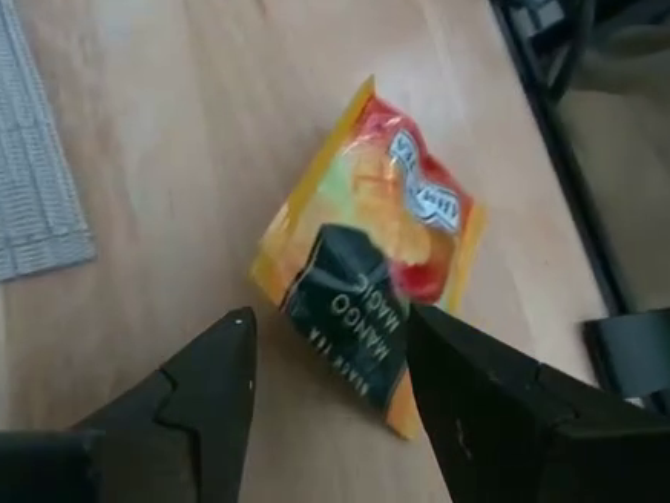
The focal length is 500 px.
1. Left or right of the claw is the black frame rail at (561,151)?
right
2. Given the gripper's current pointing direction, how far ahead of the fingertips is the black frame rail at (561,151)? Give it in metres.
approx. 0.090m
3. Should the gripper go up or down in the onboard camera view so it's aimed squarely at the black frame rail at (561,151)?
up
